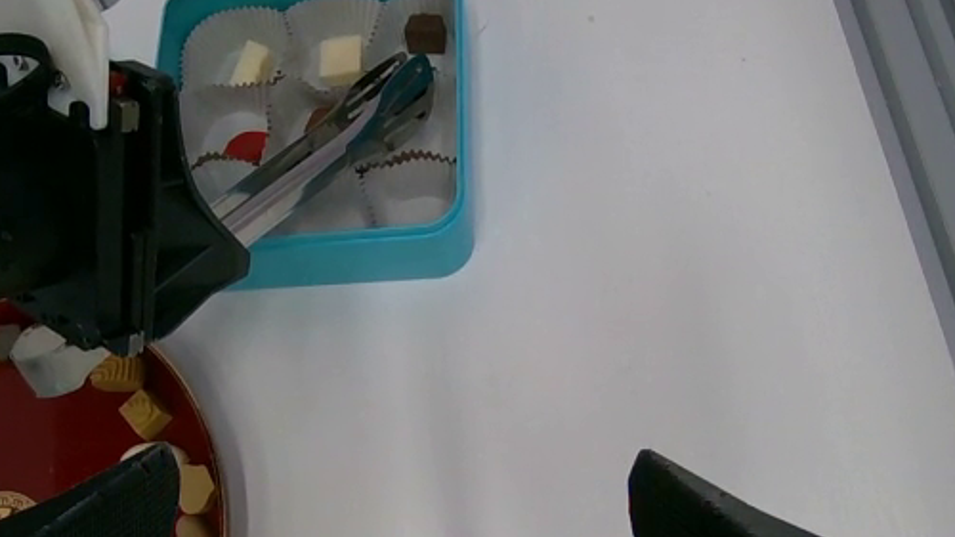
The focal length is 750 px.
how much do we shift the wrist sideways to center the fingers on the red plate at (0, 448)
Estimate: 0.248 meters left.
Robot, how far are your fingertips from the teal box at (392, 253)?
Around 0.269 meters to the teal box.
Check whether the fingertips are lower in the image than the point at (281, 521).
No.
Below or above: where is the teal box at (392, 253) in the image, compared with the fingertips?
In the image, the teal box at (392, 253) is above the fingertips.
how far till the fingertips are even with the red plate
Approx. 0.172 meters.
